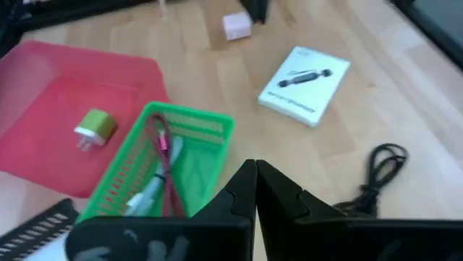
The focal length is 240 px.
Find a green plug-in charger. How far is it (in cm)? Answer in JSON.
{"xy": [95, 129], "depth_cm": 30.6}
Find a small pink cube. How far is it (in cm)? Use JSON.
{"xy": [236, 21], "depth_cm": 39.3}
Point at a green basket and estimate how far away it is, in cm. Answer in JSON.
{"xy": [205, 127], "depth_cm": 28.5}
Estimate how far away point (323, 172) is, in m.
0.27
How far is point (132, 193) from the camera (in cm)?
27.3
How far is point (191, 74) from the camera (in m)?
0.38
